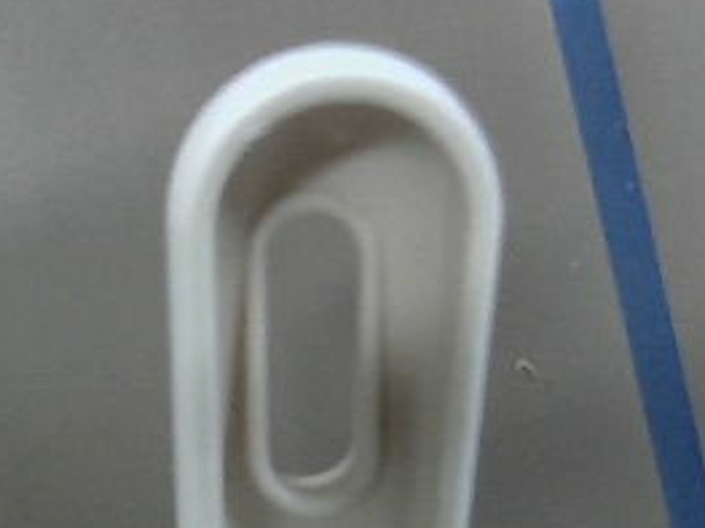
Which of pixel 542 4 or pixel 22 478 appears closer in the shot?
pixel 22 478

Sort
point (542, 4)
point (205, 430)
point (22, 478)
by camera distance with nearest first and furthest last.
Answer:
point (205, 430), point (22, 478), point (542, 4)

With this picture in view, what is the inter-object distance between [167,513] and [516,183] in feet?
0.309

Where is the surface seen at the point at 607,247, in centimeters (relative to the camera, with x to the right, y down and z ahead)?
(5.0, -0.3, 25.5)

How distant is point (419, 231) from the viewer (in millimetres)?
131

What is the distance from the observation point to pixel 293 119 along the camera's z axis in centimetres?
12.3

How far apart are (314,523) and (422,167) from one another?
4.5cm

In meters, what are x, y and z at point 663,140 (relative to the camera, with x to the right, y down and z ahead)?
(0.061, -0.024, 0.257)

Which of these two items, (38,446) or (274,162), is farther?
(38,446)

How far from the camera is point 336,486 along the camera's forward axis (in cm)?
14.4

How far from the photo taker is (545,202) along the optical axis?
253 mm

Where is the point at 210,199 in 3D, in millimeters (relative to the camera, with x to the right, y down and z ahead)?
(-14, -6, 121)

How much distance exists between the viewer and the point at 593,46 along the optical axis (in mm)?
255

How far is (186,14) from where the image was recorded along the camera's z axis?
0.241m

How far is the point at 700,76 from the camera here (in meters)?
0.259

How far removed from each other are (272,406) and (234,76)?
0.064m

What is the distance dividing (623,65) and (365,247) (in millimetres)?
135

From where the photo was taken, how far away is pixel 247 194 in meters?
0.127

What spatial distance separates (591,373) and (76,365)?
10.2cm

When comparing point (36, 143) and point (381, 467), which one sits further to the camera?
point (36, 143)

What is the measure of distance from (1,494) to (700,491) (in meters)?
0.140

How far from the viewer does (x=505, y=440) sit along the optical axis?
250 millimetres

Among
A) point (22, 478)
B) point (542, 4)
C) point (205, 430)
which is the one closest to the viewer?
point (205, 430)
